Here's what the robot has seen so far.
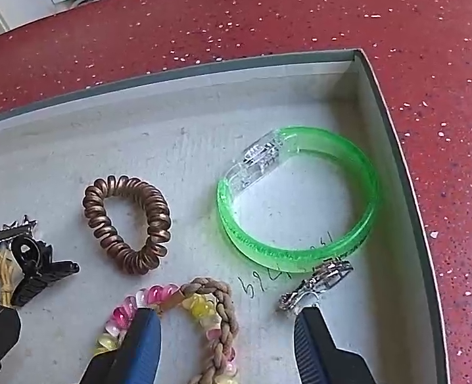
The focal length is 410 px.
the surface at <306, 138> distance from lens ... 0.200 metres
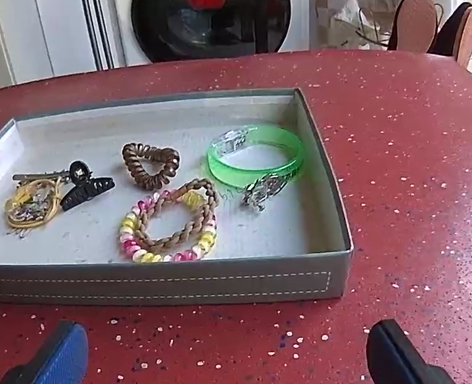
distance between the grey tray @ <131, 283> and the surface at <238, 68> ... 0.379 metres
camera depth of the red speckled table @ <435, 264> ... 0.227 metres
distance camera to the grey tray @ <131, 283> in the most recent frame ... 0.203 metres
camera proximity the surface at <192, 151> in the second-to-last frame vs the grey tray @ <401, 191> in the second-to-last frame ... The grey tray @ <401, 191> in the second-to-last frame
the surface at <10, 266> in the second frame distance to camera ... 0.197 metres
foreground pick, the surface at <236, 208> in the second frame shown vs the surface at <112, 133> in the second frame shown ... The surface at <236, 208> in the second frame shown
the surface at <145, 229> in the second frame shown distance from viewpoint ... 0.258 metres
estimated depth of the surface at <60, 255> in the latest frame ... 0.249 metres
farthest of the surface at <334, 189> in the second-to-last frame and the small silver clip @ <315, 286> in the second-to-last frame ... The surface at <334, 189> in the second-to-last frame
